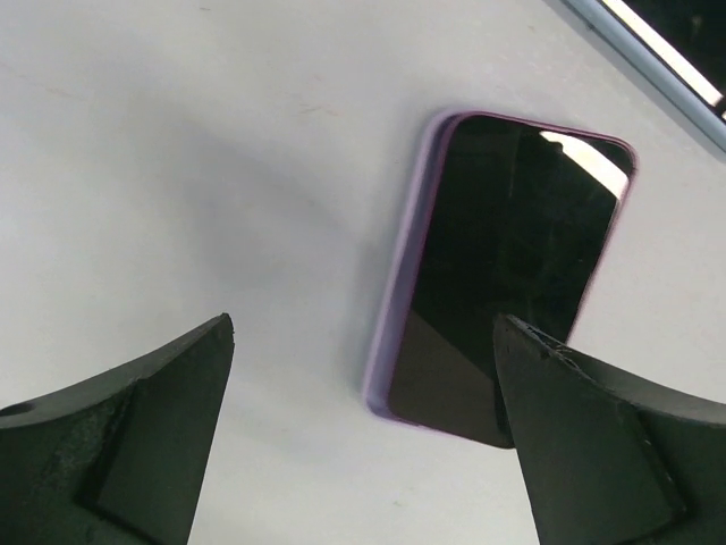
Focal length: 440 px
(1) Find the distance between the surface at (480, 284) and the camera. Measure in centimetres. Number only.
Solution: 19.7
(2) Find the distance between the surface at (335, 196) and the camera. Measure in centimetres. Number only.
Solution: 20.0
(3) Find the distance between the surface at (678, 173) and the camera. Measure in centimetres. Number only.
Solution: 18.4
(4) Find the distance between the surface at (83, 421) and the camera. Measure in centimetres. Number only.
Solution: 7.2
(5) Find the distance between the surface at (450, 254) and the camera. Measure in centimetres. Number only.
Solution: 19.3
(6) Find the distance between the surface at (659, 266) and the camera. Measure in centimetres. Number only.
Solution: 19.7
